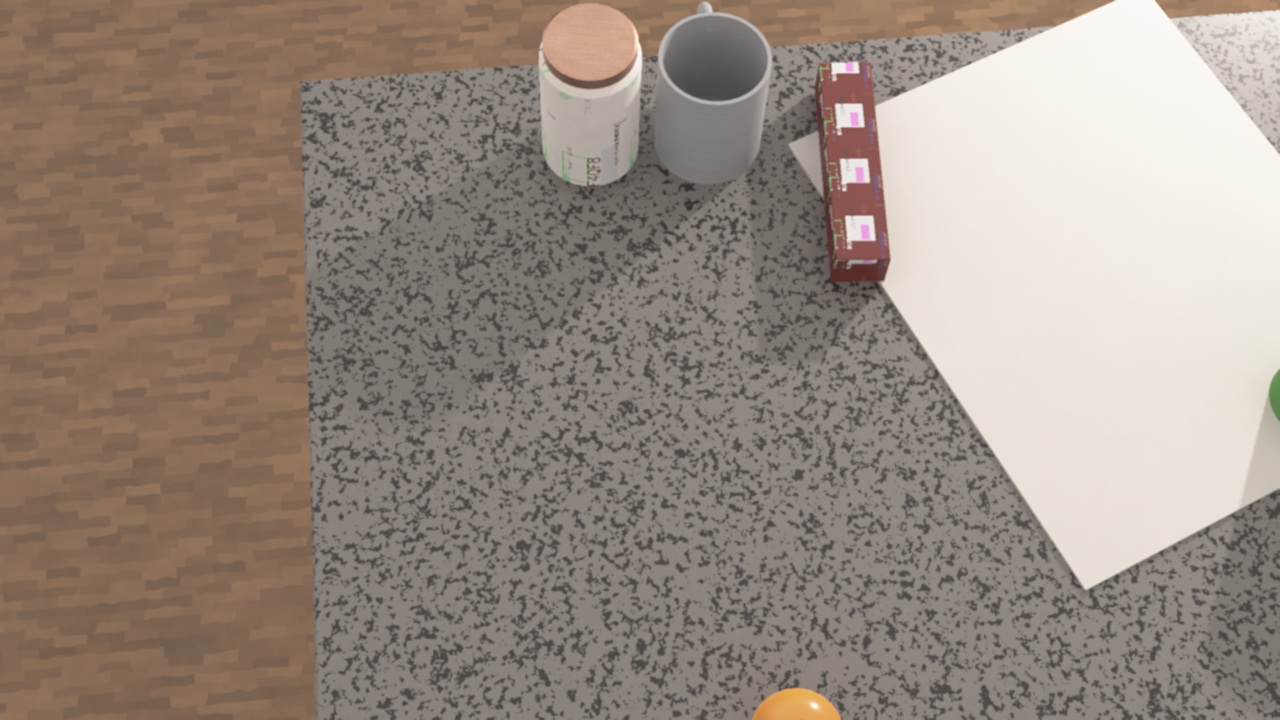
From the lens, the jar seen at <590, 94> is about one hundred thirty-three centimetres away.
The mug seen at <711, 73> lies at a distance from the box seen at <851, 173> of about fourteen centimetres.
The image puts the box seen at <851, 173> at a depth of one hundred forty-one centimetres.
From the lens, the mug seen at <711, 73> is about one hundred forty-five centimetres away.
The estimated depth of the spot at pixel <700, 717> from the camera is one hundred twenty-four centimetres.
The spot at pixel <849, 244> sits one hundred thirty-eight centimetres from the camera.
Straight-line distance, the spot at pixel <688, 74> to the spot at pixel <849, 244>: twenty centimetres.
